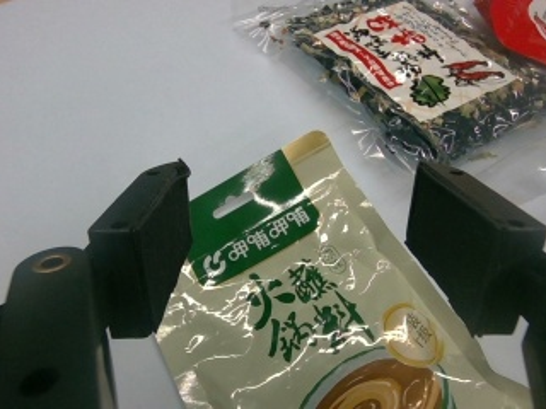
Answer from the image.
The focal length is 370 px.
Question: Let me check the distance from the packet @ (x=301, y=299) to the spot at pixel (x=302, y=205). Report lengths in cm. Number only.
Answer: 5.1

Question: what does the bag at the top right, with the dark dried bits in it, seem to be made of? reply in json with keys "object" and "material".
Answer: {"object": "bag of dark dried bits", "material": "clear plastic"}

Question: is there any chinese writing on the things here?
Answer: yes, there are chinese characters on the packaging.

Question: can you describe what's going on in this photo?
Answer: a black two-fingered gripper is reaching over a pale, plain surface, with a shiny green and cream packet between and below its fingers. behind it, at the top right, there's a clear bag of dark dried bits with a white and red label. part of something red pokes in at the top right corner.

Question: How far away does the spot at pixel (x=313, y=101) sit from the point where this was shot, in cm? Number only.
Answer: 26.3

